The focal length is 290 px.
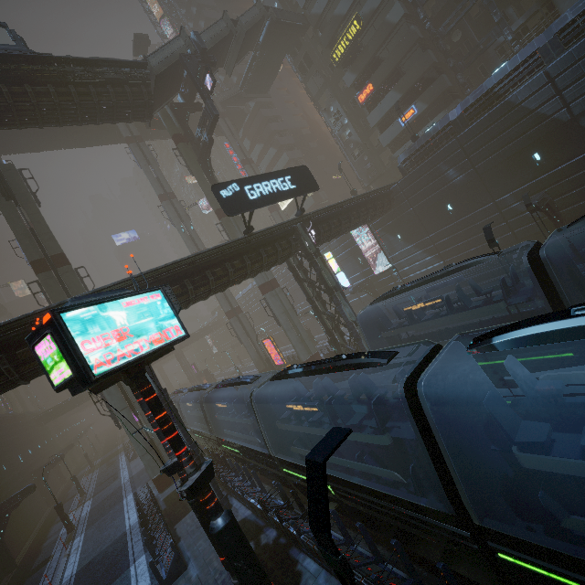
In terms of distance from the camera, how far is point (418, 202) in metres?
27.8

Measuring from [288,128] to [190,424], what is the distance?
5202 centimetres

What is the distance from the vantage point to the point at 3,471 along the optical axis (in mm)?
31469

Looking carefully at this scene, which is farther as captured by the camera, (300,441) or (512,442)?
(300,441)

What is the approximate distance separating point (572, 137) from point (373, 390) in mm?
22990

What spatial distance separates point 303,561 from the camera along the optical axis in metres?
9.24

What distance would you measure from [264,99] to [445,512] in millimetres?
63148

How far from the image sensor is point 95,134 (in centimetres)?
4122

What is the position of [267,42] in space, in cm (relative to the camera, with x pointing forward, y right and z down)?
(3859, -332, -3299)

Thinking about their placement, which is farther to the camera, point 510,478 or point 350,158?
point 350,158

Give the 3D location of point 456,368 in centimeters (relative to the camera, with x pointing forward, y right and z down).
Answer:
(632, 354, 165)

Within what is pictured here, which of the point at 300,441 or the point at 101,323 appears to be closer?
the point at 101,323

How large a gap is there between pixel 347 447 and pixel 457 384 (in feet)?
21.6

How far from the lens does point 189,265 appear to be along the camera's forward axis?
16344 mm

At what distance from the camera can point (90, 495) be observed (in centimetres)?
3102

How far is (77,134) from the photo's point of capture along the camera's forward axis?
39.7 m

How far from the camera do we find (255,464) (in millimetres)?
15094

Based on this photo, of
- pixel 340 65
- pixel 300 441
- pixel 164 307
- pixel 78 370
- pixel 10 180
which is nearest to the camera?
pixel 78 370

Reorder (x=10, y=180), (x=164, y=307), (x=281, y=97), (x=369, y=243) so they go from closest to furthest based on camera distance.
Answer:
(x=164, y=307), (x=10, y=180), (x=369, y=243), (x=281, y=97)

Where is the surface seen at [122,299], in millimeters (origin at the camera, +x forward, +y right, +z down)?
(6480, -3777, 152)

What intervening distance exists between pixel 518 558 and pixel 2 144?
179ft

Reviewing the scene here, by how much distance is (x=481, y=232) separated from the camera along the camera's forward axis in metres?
25.2

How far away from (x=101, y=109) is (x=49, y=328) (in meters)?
25.9
